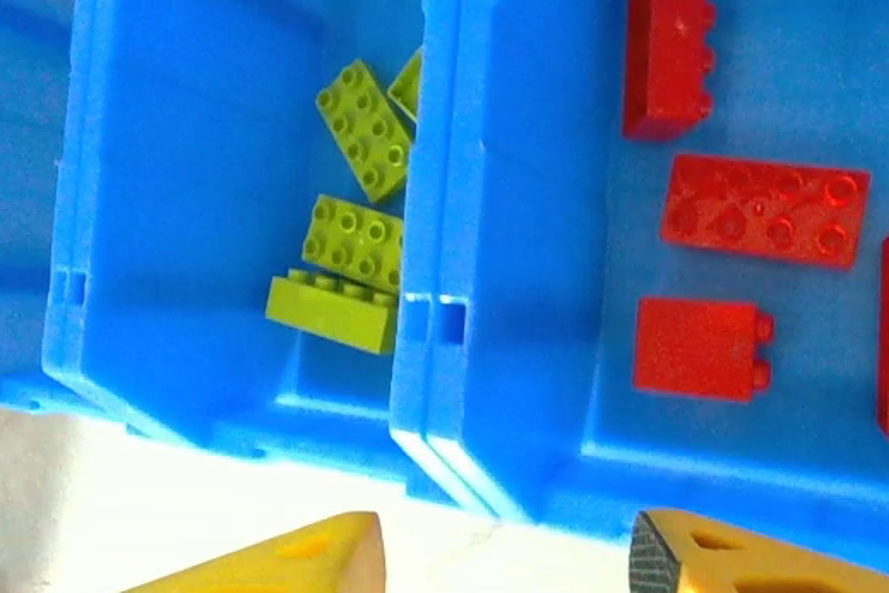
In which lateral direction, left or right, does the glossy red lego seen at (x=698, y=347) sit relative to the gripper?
Right
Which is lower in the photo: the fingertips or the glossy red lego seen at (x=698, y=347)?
The fingertips
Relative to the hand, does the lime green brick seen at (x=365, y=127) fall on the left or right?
Left
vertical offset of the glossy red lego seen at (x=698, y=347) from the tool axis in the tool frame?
Down: 41 millimetres
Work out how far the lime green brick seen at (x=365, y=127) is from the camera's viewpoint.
309 millimetres
